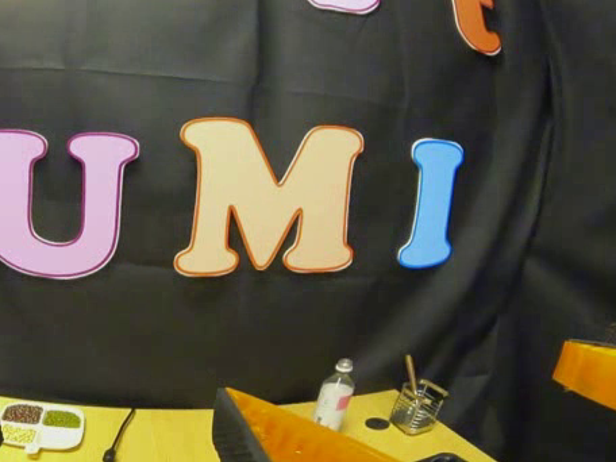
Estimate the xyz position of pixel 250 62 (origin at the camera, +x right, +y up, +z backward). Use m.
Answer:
(-0.086, 0.350, -0.749)

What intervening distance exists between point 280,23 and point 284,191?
1.227ft

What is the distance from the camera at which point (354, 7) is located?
83.8 centimetres

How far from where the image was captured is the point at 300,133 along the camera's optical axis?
794mm

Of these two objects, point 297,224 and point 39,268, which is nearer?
point 39,268

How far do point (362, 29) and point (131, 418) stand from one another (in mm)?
1001

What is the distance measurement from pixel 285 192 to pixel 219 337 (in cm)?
32.7

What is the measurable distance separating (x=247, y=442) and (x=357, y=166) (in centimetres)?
76.9

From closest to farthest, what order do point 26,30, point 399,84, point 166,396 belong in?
point 26,30 < point 166,396 < point 399,84

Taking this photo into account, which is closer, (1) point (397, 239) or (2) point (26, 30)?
(2) point (26, 30)

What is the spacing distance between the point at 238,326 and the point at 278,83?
52.0cm

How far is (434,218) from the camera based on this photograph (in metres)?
0.93

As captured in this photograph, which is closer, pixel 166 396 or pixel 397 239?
pixel 166 396

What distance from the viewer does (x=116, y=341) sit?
0.71m

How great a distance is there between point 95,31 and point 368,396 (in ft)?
3.43

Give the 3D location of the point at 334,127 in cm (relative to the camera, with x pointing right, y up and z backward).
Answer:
(6.0, 21.8, -82.0)

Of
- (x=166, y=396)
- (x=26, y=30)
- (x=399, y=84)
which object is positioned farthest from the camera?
(x=399, y=84)

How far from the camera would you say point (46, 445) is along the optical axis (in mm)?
525

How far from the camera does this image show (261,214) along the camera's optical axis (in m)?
0.77

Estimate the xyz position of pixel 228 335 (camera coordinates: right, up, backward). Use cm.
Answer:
(-13.9, -22.5, -79.5)

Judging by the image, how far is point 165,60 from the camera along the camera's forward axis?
69.1cm

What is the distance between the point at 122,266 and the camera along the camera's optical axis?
2.301ft

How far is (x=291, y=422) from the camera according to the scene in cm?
13.5
